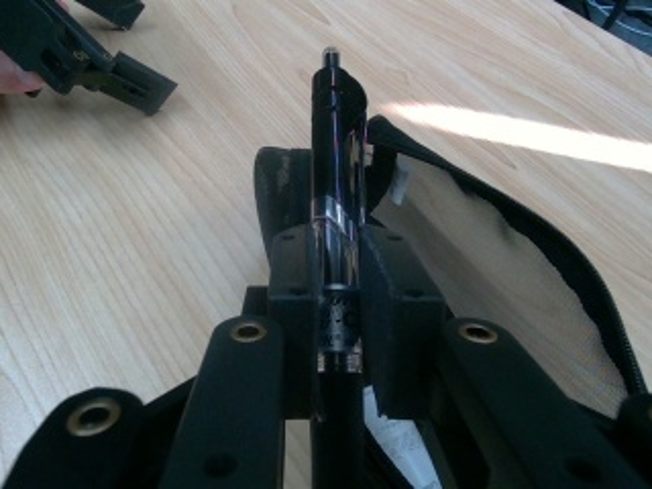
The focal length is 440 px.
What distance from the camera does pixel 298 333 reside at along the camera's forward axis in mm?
78

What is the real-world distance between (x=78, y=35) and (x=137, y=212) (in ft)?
0.294

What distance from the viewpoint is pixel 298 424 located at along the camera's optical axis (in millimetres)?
177

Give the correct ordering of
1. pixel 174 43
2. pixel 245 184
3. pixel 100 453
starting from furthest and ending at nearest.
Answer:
pixel 174 43
pixel 245 184
pixel 100 453

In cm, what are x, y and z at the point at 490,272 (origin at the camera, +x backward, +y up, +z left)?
(-22.9, -1.4, -8.2)

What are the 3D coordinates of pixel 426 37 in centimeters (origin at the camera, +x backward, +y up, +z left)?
(-34.1, 15.7, -7.6)

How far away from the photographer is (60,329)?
0.184 m

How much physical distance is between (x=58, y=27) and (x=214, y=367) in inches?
8.11

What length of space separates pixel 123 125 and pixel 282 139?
95 millimetres

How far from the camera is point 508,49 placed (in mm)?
343

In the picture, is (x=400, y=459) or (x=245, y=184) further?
(x=245, y=184)

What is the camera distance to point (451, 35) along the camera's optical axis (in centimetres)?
34.7

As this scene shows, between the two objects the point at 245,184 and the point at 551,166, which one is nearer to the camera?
the point at 245,184

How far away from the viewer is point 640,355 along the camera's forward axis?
21.5cm

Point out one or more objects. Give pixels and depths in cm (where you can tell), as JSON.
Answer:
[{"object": "white tag", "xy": [398, 184], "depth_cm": 20.5}, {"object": "open mesh pouch", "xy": [492, 265]}, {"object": "black pen", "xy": [337, 204], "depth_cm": 11.5}]

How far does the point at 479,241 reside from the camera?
0.784ft

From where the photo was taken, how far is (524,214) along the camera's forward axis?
0.146 metres

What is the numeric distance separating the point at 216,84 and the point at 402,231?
0.156 metres
